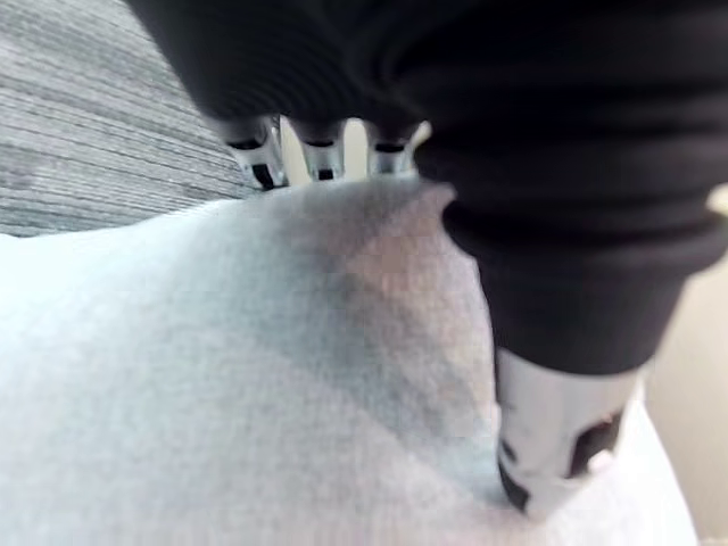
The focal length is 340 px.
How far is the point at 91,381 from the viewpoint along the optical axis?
108 millimetres

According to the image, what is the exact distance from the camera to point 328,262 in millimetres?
125

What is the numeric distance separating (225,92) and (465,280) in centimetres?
9.0

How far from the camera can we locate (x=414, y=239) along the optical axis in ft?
0.418

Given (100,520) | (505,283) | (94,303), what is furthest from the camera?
(94,303)

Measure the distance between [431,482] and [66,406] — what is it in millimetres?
112

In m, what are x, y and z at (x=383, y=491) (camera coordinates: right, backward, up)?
(0.003, -0.095, -0.058)

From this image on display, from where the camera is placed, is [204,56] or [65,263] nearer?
[204,56]

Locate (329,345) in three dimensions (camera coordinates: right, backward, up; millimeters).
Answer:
(-14, -113, -20)

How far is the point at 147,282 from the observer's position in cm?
12.5

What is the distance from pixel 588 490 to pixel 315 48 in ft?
0.417

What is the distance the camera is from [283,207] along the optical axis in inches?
5.26

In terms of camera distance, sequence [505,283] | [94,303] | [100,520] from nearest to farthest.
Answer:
[505,283], [100,520], [94,303]

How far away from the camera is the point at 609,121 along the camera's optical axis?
4.3 cm

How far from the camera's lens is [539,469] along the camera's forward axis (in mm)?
83

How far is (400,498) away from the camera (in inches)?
3.75

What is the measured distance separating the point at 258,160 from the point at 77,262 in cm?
8.6

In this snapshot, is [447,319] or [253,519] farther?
[447,319]

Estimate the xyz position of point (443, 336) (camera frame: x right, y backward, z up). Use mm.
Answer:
(23, -114, -17)

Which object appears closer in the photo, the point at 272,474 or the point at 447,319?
the point at 272,474

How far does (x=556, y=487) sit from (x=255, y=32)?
11.9cm

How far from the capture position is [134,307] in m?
0.121

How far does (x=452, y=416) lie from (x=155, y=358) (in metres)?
0.096
